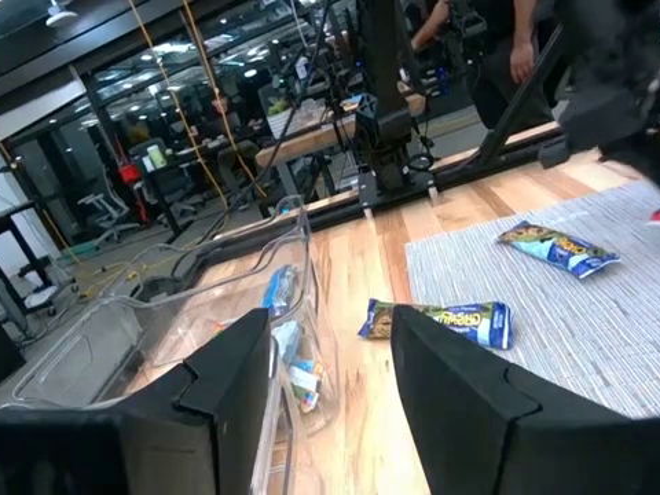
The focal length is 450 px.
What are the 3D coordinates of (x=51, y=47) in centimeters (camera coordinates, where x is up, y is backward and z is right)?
(199.4, -419.6, -277.0)

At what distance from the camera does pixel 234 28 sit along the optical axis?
13.755ft

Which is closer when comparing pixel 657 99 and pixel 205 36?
pixel 657 99

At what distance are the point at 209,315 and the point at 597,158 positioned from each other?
566 mm

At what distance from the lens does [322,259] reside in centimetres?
63.8

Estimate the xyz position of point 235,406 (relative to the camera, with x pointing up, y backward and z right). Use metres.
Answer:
(-0.025, -0.068, -0.015)

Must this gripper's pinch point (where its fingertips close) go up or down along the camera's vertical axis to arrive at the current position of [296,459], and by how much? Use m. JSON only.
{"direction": "down", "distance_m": 0.129}

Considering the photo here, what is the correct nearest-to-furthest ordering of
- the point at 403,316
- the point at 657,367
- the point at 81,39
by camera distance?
the point at 403,316
the point at 657,367
the point at 81,39

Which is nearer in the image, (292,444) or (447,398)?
(447,398)

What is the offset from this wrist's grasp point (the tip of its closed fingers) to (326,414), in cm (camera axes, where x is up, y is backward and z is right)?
(-10.9, -23.5, -0.4)

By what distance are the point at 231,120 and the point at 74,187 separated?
1.869 meters

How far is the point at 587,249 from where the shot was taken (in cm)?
40.7

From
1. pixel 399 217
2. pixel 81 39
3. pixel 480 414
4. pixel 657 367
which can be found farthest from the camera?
pixel 81 39

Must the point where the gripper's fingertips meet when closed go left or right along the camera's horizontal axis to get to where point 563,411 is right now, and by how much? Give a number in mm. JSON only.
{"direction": "right", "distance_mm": 30}

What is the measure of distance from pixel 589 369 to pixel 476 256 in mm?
203

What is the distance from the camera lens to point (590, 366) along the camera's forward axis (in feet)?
1.010

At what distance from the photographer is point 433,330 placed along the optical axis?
0.091m

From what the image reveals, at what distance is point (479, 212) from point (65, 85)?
4946mm

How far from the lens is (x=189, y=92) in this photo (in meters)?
4.331

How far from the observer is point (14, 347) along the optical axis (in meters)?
3.111

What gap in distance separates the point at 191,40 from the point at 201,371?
4808mm

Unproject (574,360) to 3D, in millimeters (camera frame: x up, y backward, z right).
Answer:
(-78, -317, 166)

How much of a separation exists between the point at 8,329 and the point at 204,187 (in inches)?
80.78

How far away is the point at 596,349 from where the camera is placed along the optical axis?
1.050 ft

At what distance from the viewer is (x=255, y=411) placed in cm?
8.3

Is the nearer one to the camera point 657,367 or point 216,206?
point 657,367

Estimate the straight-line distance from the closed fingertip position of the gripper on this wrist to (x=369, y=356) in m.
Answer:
0.296
